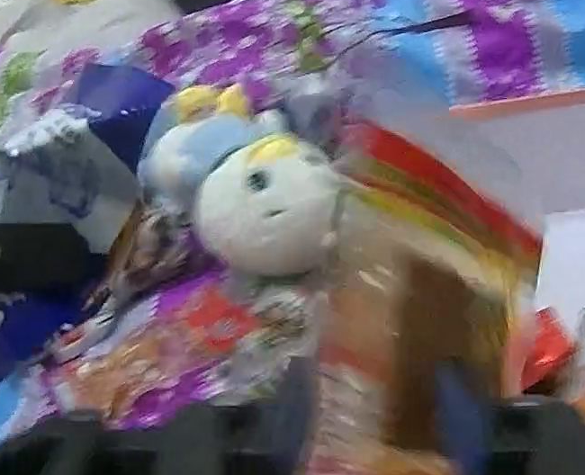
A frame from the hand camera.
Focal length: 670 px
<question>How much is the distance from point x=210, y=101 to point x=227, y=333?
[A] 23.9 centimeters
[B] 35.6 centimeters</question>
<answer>A</answer>
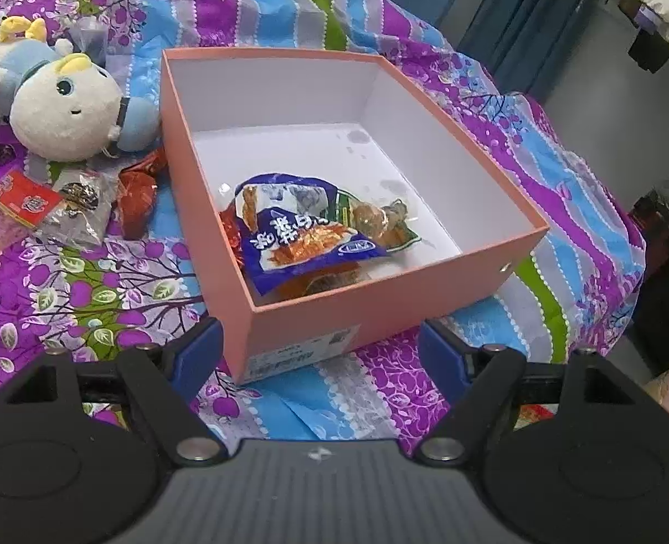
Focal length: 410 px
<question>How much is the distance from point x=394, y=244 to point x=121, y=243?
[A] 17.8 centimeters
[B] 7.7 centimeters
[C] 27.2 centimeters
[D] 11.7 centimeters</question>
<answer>C</answer>
